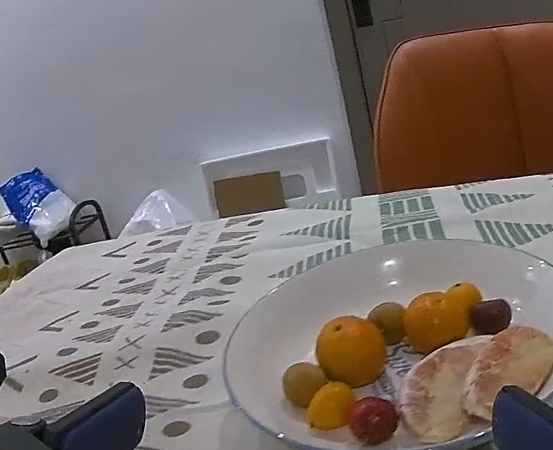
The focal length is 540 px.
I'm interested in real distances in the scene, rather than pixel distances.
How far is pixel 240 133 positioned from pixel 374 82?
49.2 centimetres

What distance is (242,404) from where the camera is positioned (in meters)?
0.261

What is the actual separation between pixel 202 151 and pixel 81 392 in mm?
1596

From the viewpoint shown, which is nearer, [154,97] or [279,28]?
[279,28]

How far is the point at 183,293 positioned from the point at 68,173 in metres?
1.773

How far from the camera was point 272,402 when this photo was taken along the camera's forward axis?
284 millimetres

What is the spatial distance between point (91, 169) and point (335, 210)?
1.660 m

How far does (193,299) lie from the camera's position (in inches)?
18.00

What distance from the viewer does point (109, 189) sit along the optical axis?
2.050 metres

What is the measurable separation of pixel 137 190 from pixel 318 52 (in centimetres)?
85.0

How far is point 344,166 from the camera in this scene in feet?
6.044

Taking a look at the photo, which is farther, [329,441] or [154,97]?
[154,97]

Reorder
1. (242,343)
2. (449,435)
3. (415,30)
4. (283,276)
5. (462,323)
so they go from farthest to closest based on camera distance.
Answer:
(415,30)
(283,276)
(242,343)
(462,323)
(449,435)

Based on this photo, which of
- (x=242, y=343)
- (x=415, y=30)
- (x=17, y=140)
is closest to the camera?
(x=242, y=343)

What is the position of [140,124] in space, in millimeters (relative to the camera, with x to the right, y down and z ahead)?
(-500, -370, 1932)

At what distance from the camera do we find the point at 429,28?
1.610m

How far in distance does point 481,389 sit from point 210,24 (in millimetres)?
1726

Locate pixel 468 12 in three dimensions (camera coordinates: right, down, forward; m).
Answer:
(0.599, -0.684, 1.564)

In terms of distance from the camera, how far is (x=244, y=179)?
1872 millimetres

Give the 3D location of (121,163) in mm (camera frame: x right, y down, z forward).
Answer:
(-589, -238, 2001)

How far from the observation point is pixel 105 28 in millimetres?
1822

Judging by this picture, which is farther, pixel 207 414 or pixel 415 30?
pixel 415 30

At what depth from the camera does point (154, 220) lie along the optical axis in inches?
71.34
